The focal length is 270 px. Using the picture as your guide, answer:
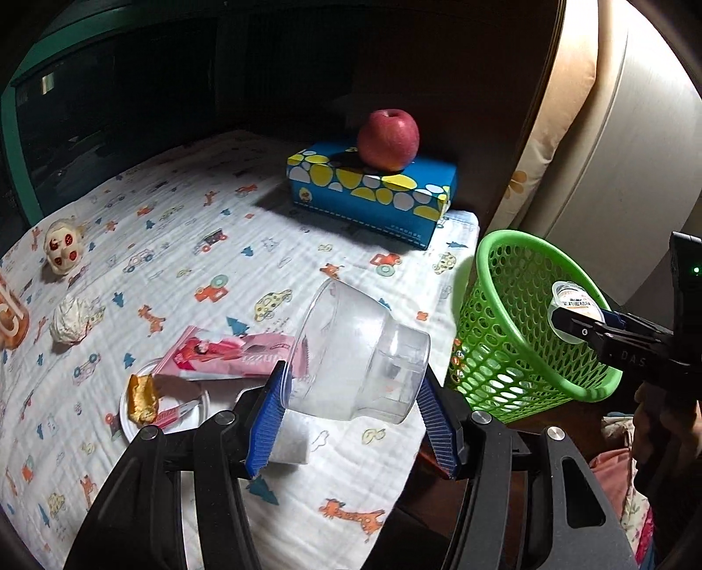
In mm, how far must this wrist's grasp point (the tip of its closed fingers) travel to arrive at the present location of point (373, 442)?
107

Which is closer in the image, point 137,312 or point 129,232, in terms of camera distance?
point 137,312

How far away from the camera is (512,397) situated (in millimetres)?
266

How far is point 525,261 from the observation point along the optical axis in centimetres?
36.8

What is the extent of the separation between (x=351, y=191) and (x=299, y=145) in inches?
14.96

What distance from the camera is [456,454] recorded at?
6.3 cm

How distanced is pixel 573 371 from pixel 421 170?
389 millimetres

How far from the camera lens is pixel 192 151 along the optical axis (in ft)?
1.736

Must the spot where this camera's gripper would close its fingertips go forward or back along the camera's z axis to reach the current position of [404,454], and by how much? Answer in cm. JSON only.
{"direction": "forward", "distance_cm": 5.9}

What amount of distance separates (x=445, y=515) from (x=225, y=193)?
3.232 feet

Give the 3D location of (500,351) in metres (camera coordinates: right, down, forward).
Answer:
(0.161, 0.057, 0.252)

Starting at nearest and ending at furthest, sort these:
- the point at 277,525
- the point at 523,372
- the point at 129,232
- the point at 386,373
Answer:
the point at 386,373 < the point at 277,525 < the point at 523,372 < the point at 129,232

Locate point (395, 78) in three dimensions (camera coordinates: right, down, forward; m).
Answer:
(0.074, -0.360, 0.329)

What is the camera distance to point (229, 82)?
53.7 centimetres

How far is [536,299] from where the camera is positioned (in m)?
0.397

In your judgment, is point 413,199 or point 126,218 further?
point 126,218

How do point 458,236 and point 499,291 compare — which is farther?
point 499,291

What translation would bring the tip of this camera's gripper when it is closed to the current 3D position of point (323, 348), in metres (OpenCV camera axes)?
(-0.009, -0.017, -0.037)

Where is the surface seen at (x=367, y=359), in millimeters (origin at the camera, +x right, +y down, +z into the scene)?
(6, 22, 96)

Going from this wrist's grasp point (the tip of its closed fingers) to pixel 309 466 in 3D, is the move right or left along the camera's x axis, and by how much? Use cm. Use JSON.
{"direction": "left", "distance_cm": 3.1}

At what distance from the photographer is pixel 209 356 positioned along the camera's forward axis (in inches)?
7.76

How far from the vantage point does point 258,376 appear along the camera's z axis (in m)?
0.189

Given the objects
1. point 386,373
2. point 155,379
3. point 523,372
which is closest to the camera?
point 386,373

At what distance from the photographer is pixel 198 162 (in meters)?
0.506

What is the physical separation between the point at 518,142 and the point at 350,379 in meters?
0.436

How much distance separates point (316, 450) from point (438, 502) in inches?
27.53

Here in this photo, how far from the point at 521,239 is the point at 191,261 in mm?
469
